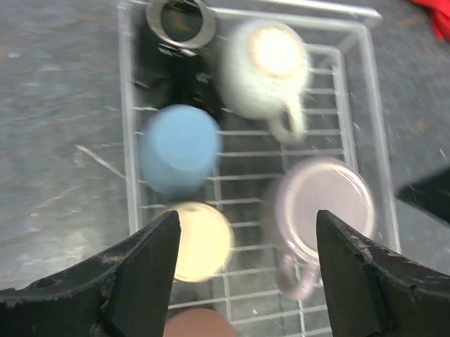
[request] How far ahead of the fingertips is the dish rack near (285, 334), measured along the gripper's pointing direction? Measure in centimetres. Roughly is fine.
[reply] approx. 3 cm
[request] How far ahead of the fingertips is the blue tumbler near (181, 138), measured along the gripper's pointing direction? Measure in centimetres. Roughly is fine.
[reply] approx. 10 cm
[request] How far ahead of the fingertips is the mug near (264, 61), measured along the gripper's pointing direction? Measure in centimetres. Roughly is fine.
[reply] approx. 20 cm
[request] Operator question: is the mug near (264, 61) to the gripper's left in this view? (yes/no)
[reply] no
[request] Is the dish rack on the gripper's right or left side?
[reply] right
[request] Figure out whether the blue tumbler near (181, 138) lies left or right of the hand.
[reply] left
